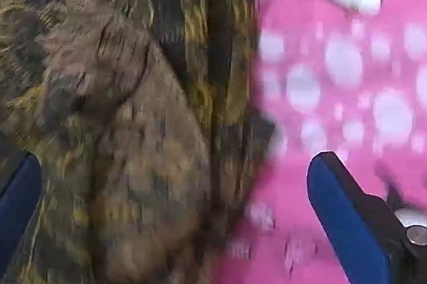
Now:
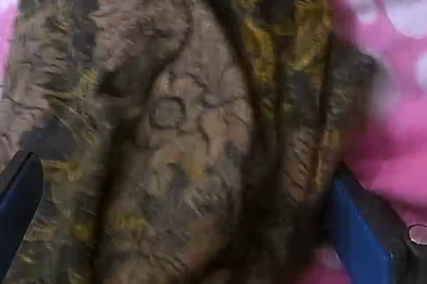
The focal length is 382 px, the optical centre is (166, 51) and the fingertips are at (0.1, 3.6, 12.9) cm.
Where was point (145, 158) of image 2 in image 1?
[118, 166]
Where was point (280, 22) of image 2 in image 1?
[216, 87]
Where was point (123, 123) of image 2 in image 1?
[94, 138]
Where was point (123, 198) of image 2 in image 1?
[105, 194]
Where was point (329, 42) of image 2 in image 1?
[247, 105]
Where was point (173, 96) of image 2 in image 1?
[134, 124]
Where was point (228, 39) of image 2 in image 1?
[184, 92]
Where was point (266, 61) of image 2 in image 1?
[207, 112]
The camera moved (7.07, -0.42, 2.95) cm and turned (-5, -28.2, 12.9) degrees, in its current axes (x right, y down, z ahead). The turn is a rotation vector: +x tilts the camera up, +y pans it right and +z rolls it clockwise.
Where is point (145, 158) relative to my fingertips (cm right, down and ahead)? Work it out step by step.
Match in image 1: (118, 166)
Lens distortion: small
With the camera's turn undone = (118, 166) rotated by (5, 28.2, -12.9) degrees = (336, 124)
Disparity in x = 336 - 145 = 191 px
Pixels from centre = 336 - 166 = 170 px
Depth = (focal length * move right - pixels from centre * move ahead) / disparity = (382 * 7.07 - 170 * 2.95) / 191 = (2700.74 - 501.5) / 191 = 2199.24 / 191 = 11.5 cm
Right of the camera = (x - centre x) * depth / focal length = (145 - 166) * 11.5 / 382 = -0.6 cm
Down from the camera = (y - centre y) * depth / focal length = (158 - 51) * 11.5 / 382 = 3.2 cm
Offset = (right, down, depth) - fingertips = (-0.6, 3.2, 11.5) - (0.1, 3.6, 12.9) = (-0.7, -0.4, -1.4) cm
Is that point where the fingertips would close? yes
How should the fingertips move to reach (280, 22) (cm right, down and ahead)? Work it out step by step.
Match in image 1: (216, 87)
Lens distortion: small
With the camera's turn undone = (216, 87) rotated by (5, 28.2, -12.9) degrees = (443, 18)
Disparity in x = 443 - 280 = 163 px
Pixels from centre = 443 - 166 = 277 px
Depth = (focal length * move right - pixels from centre * move ahead) / disparity = (382 * 7.07 - 277 * 2.95) / 163 = (2700.74 - 817.15) / 163 = 1883.59 / 163 = 11.6 cm
Right of the camera = (x - centre x) * depth / focal length = (280 - 166) * 11.6 / 382 = 3.5 cm
Down from the camera = (y - centre y) * depth / focal length = (22 - 51) * 11.6 / 382 = -0.9 cm
Offset = (right, down, depth) - fingertips = (3.5, -0.9, 11.6) - (0.1, 3.6, 12.9) = (3.4, -4.5, -1.3) cm
Is that point where the fingertips would close? no
